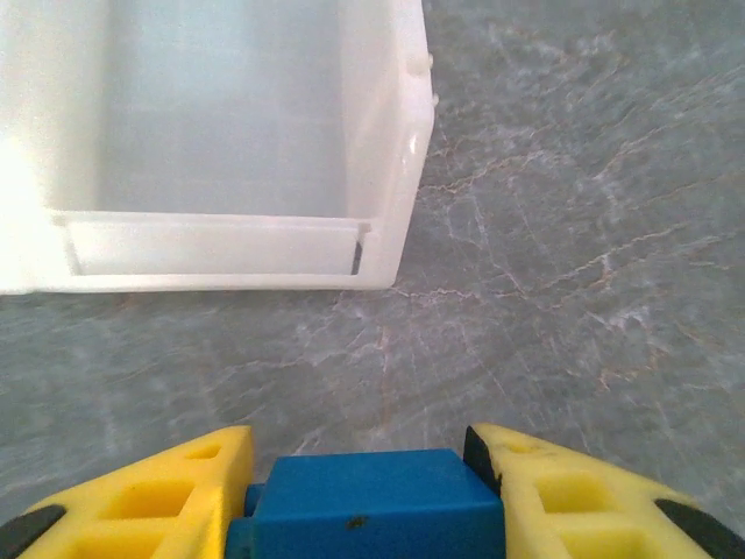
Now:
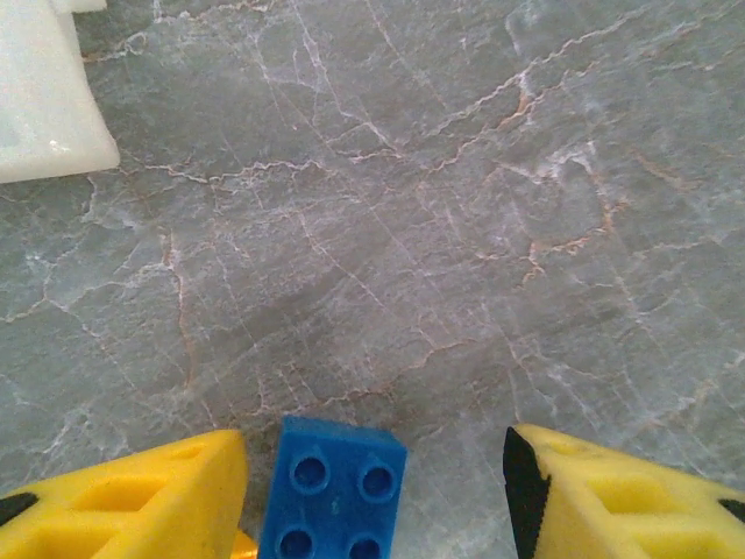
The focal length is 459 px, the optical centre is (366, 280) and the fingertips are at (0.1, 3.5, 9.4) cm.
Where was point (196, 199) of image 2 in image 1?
[401, 306]
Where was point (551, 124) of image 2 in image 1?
[621, 290]
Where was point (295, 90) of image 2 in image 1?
[467, 245]
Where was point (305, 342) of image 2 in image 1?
[455, 412]
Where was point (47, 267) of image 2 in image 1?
[308, 335]
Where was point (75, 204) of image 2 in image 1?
[329, 297]
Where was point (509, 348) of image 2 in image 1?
[582, 439]
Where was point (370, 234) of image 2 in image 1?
[503, 346]
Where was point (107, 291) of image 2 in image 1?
[341, 357]
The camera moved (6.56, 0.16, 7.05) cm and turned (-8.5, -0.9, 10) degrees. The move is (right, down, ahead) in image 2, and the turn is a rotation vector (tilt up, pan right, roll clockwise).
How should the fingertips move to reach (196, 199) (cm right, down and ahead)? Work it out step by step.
Match in image 1: (401, 306)
Lens distortion: small
Corrected for the turn = (401, 306) rotated by (8.5, 0.9, -10) degrees = (406, 231)
Shift in x = 406 - 196 = 210 px
Pixels from centre = 406 - 366 = 40 px
Depth = (focal length * move right - pixels from centre * move ahead) / shift = (459 * 6.56 - 40 * 7.05) / 210 = (3011.04 - 282) / 210 = 2729.04 / 210 = 13.0 cm
Right of the camera = (x - centre x) * depth / focal length = (196 - 366) * 13.0 / 459 = -4.8 cm
Down from the camera = (y - centre y) * depth / focal length = (199 - 280) * 13.0 / 459 = -2.3 cm
Offset = (right, down, depth) - fingertips = (-4.8, -2.3, 13.0) - (0.1, 3.5, 9.4) = (-4.9, -5.8, 3.6) cm
Between the fingers? no
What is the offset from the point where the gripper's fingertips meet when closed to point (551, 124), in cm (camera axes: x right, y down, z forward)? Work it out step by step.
Match in image 1: (621, 290)
Lens distortion: small
Corrected for the turn = (621, 290) rotated by (8.5, 0.9, -10) degrees = (626, 175)
Shift in x = 626 - 551 = 75 px
Pixels from centre = 626 - 366 = 260 px
Depth = (focal length * move right - pixels from centre * move ahead) / shift = (459 * 6.56 - 260 * 7.05) / 75 = (3011.04 - 1833) / 75 = 1178.04 / 75 = 15.7 cm
Right of the camera = (x - centre x) * depth / focal length = (551 - 366) * 15.7 / 459 = 6.3 cm
Down from the camera = (y - centre y) * depth / focal length = (124 - 280) * 15.7 / 459 = -5.3 cm
Offset = (right, down, depth) - fingertips = (6.3, -5.3, 15.7) - (0.1, 3.5, 9.4) = (6.2, -8.8, 6.3) cm
Between the fingers? no
